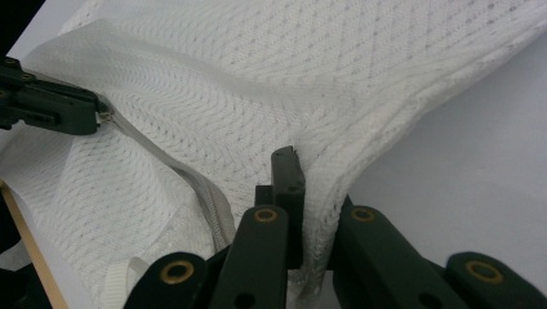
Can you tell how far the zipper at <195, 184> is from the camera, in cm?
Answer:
~15.5 centimeters
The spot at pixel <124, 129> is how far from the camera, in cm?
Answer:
~19.6 centimeters
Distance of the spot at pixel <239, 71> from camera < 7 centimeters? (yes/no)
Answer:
No
